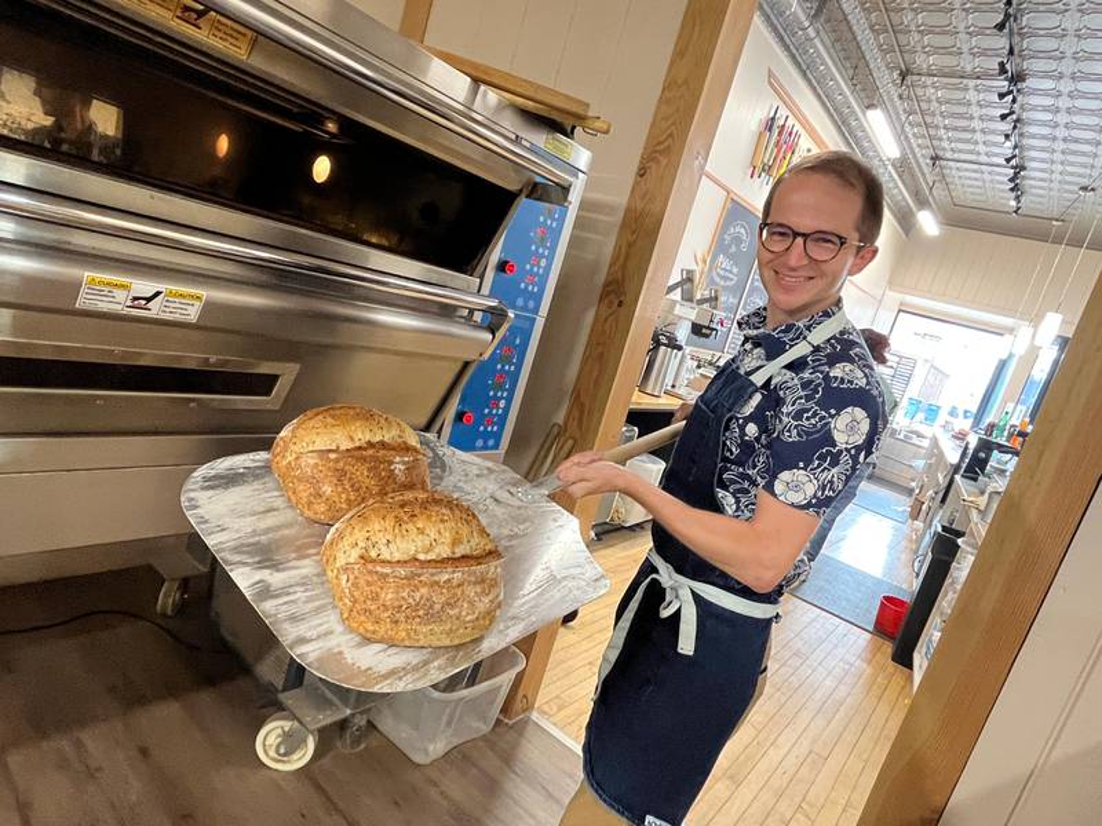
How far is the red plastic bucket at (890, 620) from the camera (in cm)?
414.5
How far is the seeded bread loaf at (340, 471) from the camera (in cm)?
127.9
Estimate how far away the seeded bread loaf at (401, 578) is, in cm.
107.0
